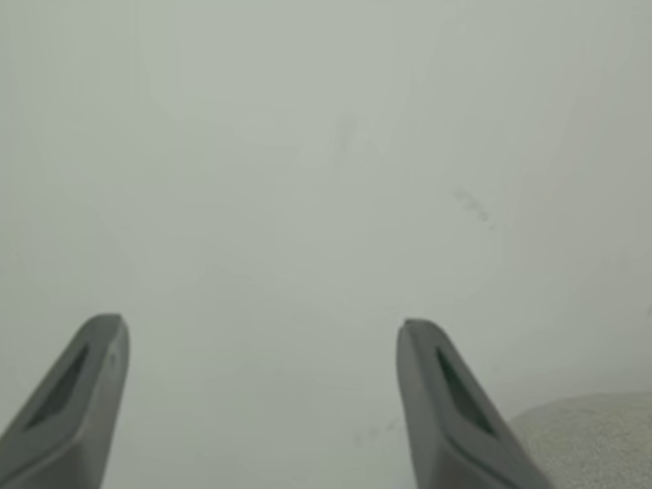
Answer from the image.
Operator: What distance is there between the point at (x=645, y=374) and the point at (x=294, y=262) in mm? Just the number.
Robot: 326
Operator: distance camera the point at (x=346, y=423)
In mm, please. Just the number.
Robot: 646
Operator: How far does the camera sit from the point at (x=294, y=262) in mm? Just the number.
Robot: 594
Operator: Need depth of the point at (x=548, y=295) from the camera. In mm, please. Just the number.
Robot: 596
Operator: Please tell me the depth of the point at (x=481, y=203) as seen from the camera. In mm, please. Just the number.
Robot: 573
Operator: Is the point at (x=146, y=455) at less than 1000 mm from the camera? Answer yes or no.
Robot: yes
